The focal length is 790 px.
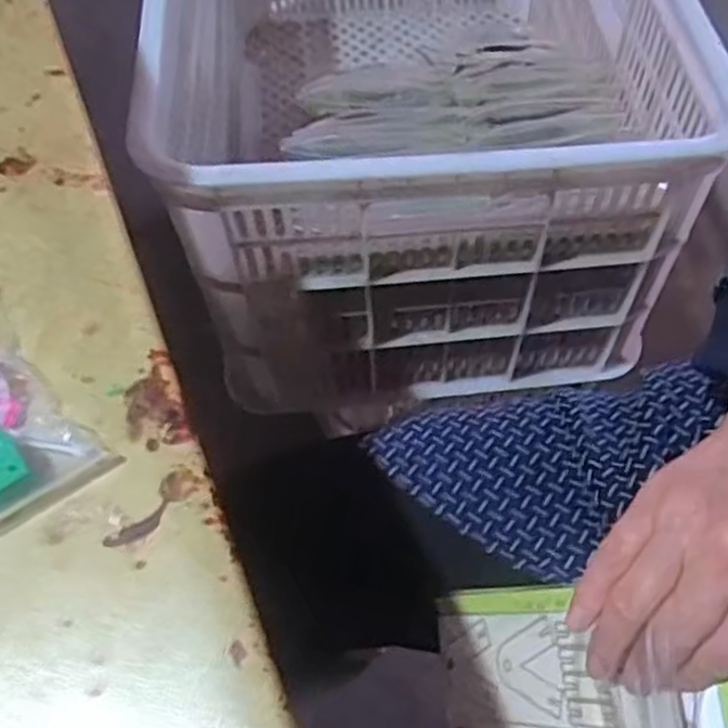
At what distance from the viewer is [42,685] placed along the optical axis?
0.869 feet

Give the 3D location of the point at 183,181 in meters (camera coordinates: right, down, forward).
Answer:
(-0.110, -0.114, 0.500)

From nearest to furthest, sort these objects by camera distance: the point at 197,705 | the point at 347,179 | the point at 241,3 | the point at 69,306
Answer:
1. the point at 197,705
2. the point at 69,306
3. the point at 347,179
4. the point at 241,3

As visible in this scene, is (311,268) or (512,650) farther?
(311,268)

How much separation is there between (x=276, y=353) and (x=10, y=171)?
0.34 meters

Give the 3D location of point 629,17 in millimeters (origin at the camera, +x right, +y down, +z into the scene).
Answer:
(238, -310, 667)

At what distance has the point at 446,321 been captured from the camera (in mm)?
673

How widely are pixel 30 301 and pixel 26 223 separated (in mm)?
42

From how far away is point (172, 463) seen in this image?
0.30m

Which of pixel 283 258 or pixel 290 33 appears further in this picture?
pixel 290 33

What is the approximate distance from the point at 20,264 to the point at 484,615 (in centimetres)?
30.5

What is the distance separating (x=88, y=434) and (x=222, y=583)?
0.251ft

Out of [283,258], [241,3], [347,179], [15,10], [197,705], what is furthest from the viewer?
[241,3]

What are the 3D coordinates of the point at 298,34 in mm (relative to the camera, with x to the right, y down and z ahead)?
(-85, -437, 1035)

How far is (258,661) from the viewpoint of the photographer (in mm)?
262

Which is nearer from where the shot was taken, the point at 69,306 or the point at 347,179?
the point at 69,306

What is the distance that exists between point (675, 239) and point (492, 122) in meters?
0.20

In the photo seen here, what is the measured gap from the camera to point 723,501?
302 mm

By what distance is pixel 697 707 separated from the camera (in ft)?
1.10

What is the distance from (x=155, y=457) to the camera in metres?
0.30

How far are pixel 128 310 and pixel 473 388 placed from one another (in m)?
0.48

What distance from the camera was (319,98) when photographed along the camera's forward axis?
0.76 m

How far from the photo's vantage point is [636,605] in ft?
1.03
